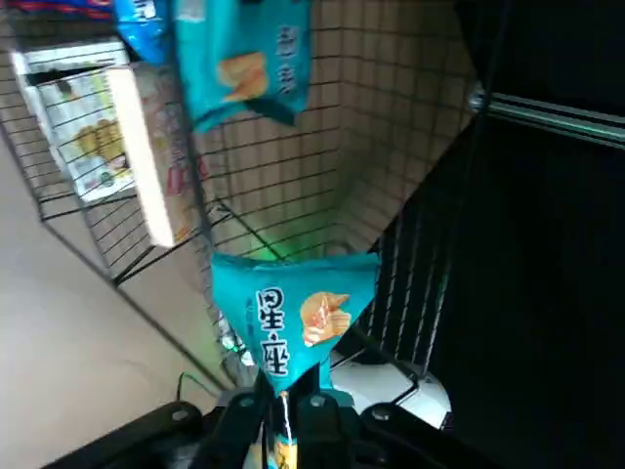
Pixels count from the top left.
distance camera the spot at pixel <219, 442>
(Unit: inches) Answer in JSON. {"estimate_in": 3.3}
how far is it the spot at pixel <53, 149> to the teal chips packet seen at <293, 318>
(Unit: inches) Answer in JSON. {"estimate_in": 15.8}
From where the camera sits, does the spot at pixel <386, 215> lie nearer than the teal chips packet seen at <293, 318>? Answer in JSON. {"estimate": false}
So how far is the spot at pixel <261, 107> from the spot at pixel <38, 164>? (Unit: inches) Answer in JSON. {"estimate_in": 16.2}
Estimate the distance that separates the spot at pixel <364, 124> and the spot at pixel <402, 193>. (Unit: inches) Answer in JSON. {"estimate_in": 8.6}
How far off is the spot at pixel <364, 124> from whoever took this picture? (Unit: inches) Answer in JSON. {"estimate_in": 27.4}
